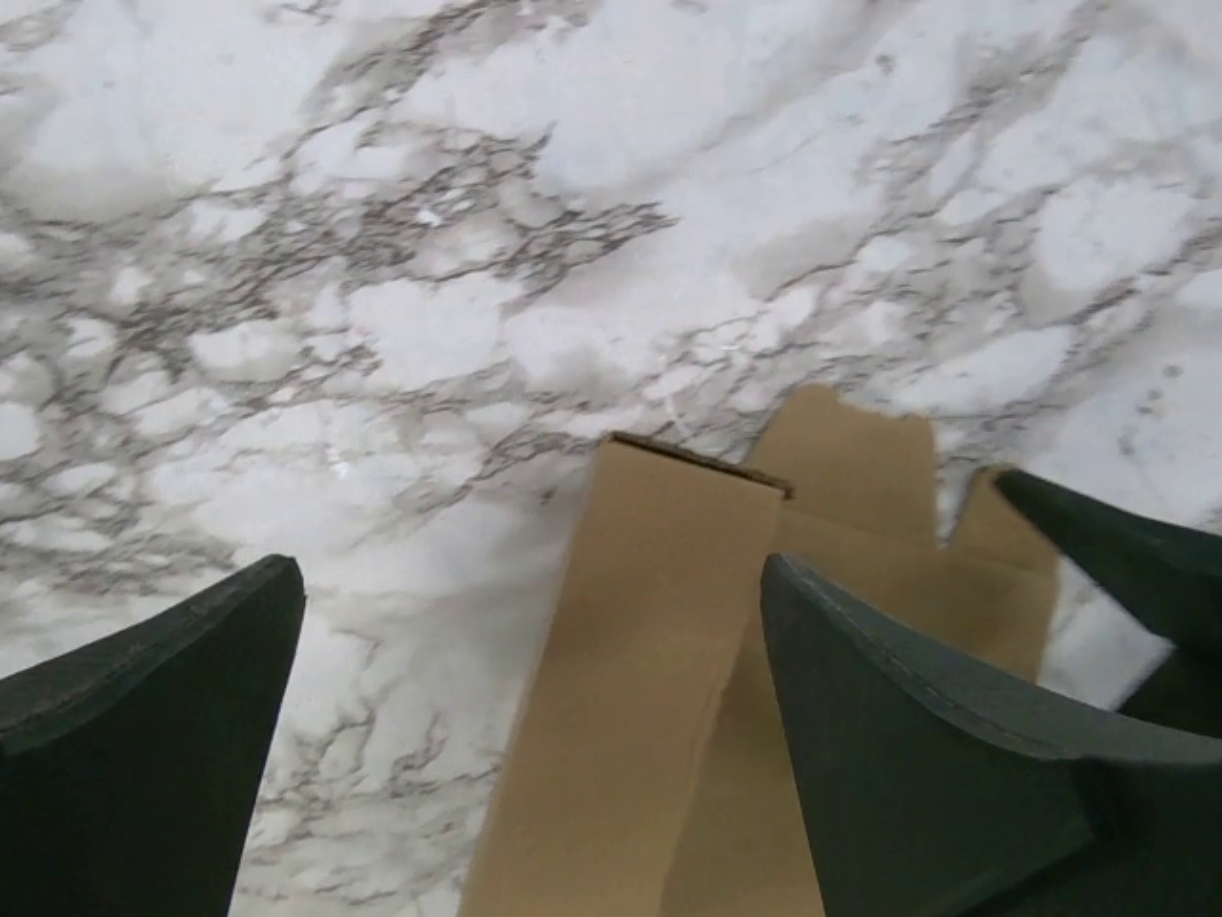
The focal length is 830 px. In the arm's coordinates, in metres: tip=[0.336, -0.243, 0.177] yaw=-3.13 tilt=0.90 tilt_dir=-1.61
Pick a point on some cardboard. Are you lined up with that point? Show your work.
Cardboard: at (642, 826)
Spot straight below the gripper: (514, 528)
Error right in the picture: about 0.033 m
Error up in the picture: about -0.074 m
Picture right, in the arm's axes = (cos(yaw), sin(yaw)) = (cos(-3.13), sin(-3.13)) = (-1.000, -0.012)
Picture up, in the arm's axes = (-sin(yaw), cos(yaw)) = (0.012, -1.000)
Move = error right * picture right + error up * picture up = 0.033 * (-1.000, -0.012) + (-0.074) * (0.012, -1.000) = (-0.034, 0.074) m
New position = tip + move = (0.336, -0.243) + (-0.034, 0.074) = (0.302, -0.169) m
Distance to move = sqrt((-0.034)^2 + 0.074^2) = 0.081 m
Lined up (within 0.02 m)? 0.081 >= 0.02, so no
